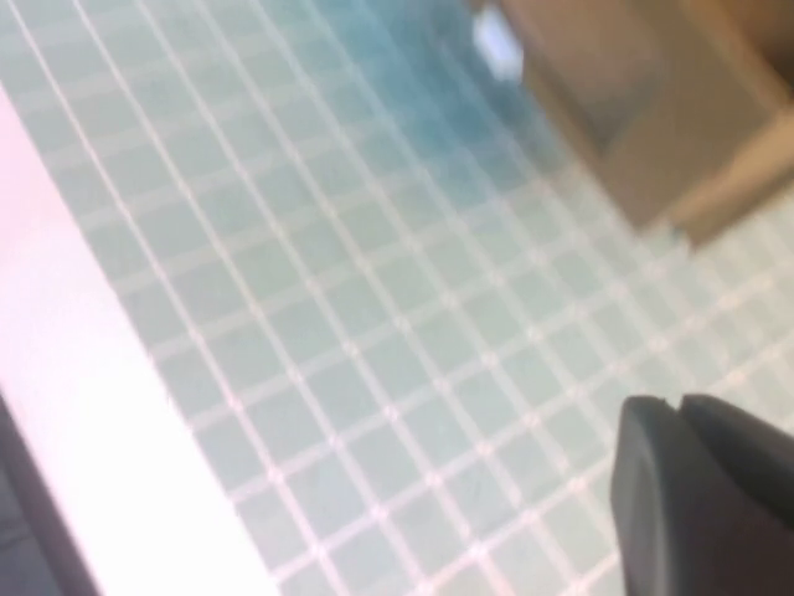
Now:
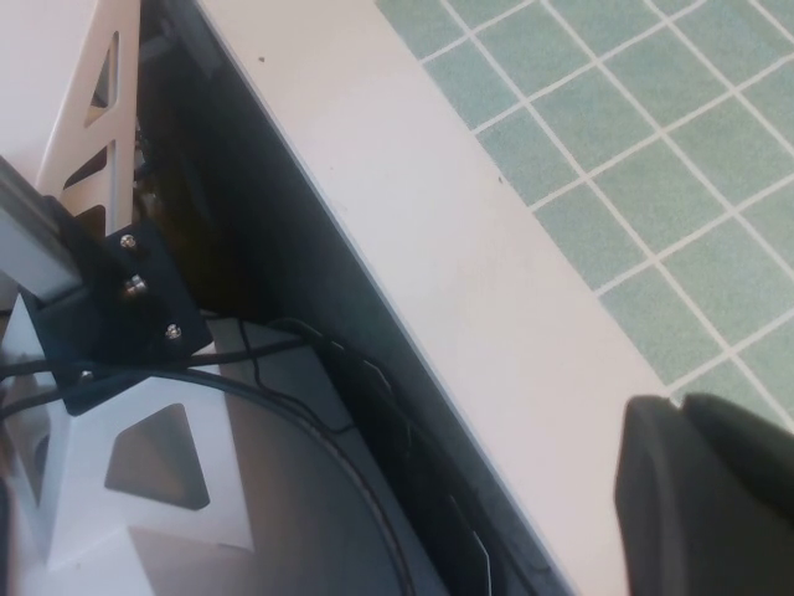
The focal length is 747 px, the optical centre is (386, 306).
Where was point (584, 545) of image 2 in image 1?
out of view
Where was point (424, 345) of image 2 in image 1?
[84, 547]
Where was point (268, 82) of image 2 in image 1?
out of view
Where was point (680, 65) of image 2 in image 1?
[319, 321]
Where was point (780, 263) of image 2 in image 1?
[364, 487]
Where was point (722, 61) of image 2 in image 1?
[348, 322]
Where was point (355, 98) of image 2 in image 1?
[51, 313]
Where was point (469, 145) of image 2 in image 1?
[147, 368]
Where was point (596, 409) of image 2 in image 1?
out of view
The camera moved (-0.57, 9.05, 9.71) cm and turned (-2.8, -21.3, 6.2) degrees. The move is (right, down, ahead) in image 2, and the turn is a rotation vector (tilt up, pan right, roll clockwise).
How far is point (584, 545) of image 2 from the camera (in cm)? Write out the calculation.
Same point in image 1: out of view, so can't triangulate
Depth by eye ≈ 26.9 cm
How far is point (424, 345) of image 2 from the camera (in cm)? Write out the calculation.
Same point in image 1: (84, 547)
Lens distortion: small
Without the rotation = (84, 547) rotated by (2.8, 21.3, -6.2) degrees = (401, 507)
Shift in y = 507 - 345 = 162 px
Pixels from centre = 507 - 306 = 201 px
Depth = (focal length * move down - pixels from centre * move ahead) / shift = (747 * 9.05 - 201 * 9.71) / 162 = (6760.35 - 1951.71) / 162 = 4808.64 / 162 = 29.7 cm
